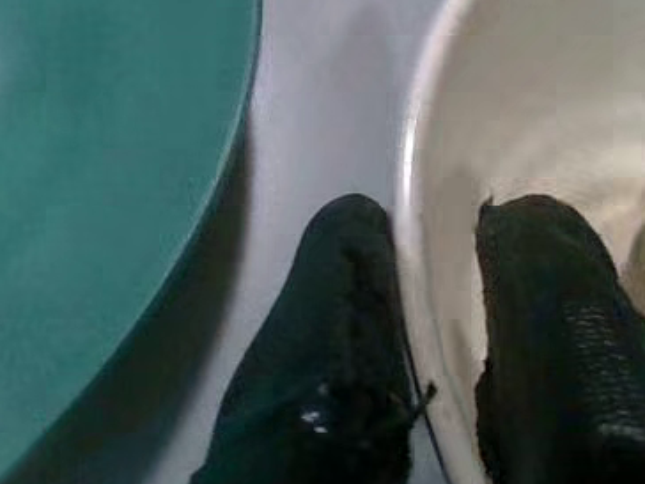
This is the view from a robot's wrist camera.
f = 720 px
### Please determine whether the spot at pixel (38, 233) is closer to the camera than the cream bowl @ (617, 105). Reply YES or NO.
YES

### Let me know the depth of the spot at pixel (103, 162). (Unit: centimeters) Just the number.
11.3

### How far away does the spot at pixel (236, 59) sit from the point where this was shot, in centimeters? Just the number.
11.7

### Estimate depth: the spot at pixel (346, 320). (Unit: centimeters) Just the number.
7.2

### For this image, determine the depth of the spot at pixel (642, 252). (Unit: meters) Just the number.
0.144

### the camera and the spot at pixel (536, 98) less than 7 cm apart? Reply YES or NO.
NO

